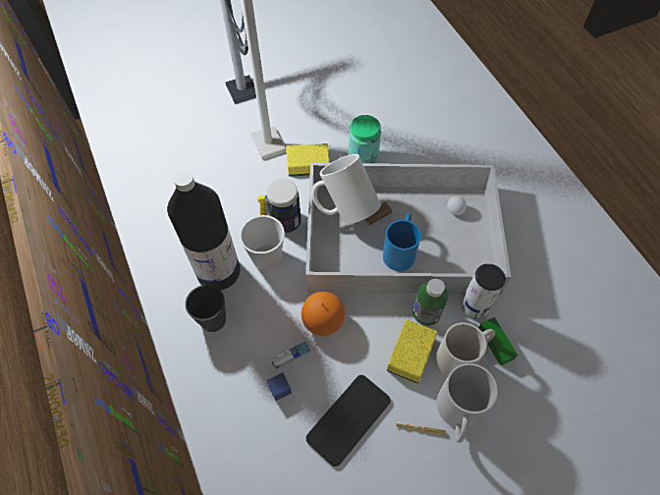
Could you check if point (250,142) is closer to the camera than 200 cm? (Y/N) Answer: Y
What distance is the sponge at (412,351) from the camera at, in centimeters? Leave out the unit. Answer: 103.0
Estimate how far from the lens point (604,273) is. I need it in centimeters. Leave out the unit. Answer: 114.6
Of point (74,455) and the ball at (457,205), which lies nearer to the camera? Answer: point (74,455)
